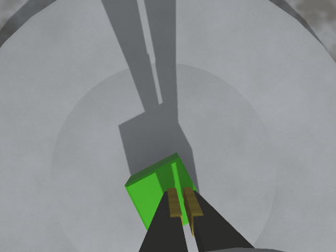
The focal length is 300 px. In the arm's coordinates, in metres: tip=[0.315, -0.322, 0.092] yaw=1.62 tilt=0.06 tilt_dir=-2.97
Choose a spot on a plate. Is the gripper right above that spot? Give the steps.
Plate: at (145, 105)
Where the gripper would land: (179, 194)
Error right in the picture ≈ -0.018 m
Error up in the picture ≈ 0.054 m
Picture right, in the arm's axes = (cos(yaw), sin(yaw)) = (cos(1.62), sin(1.62)) = (-0.049, 0.999)
Picture up, in the arm's axes = (-sin(yaw), cos(yaw)) = (-0.999, -0.049)
Move = error right · picture right + error up · picture up = -0.018 · (-0.049, 0.999) + 0.054 · (-0.999, -0.049) = (-0.053, -0.021) m
New position = tip + move = (0.315, -0.322) + (-0.053, -0.021) = (0.262, -0.343) m
Distance to move = √((-0.053)² + (-0.021)²) = 0.057 m
Lined up (within 0.02 m)? 0.057 ≥ 0.02, so no
